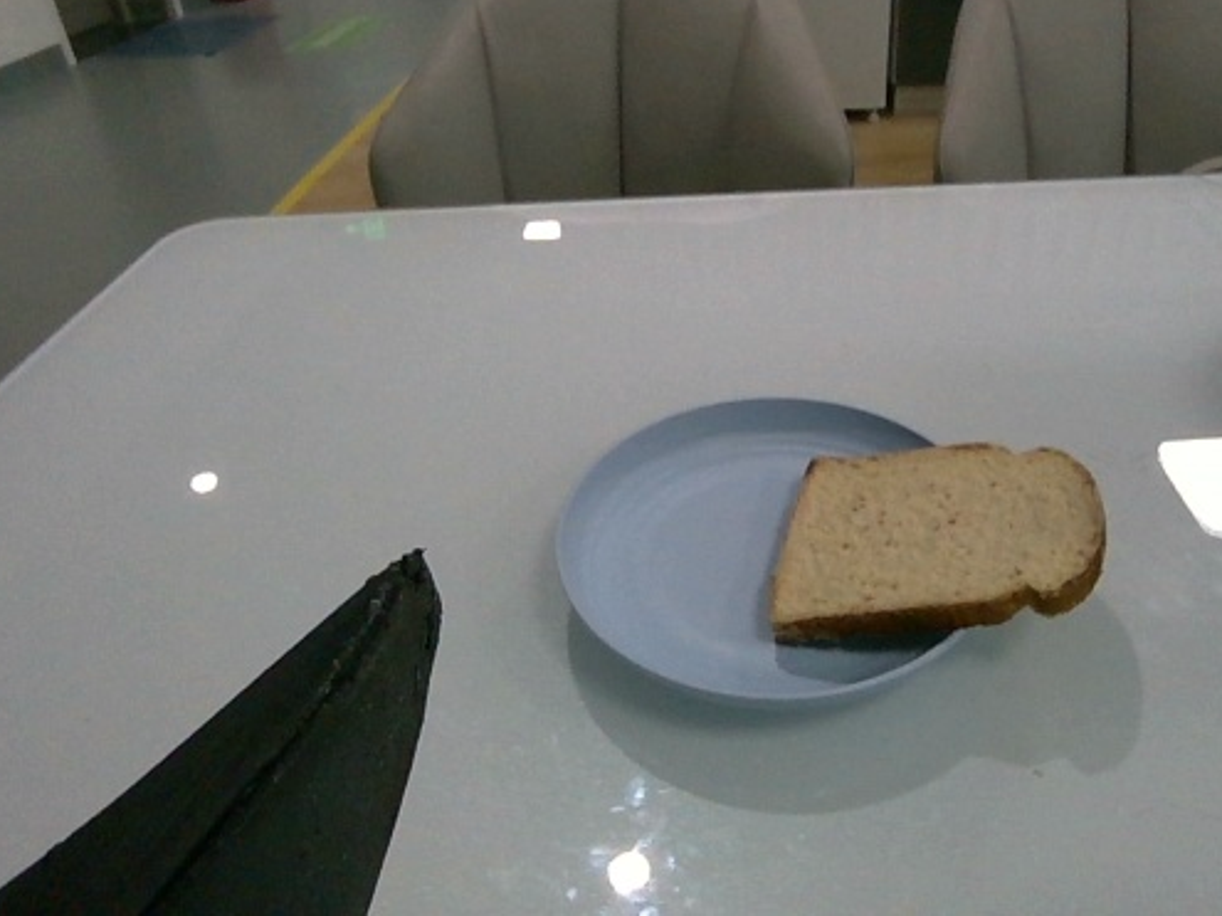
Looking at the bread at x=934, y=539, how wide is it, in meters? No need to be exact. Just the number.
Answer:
0.14
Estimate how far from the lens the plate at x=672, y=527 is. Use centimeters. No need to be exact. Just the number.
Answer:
48
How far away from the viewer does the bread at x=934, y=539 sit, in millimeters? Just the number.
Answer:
419
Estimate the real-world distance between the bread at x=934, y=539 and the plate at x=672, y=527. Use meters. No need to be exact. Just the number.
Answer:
0.13
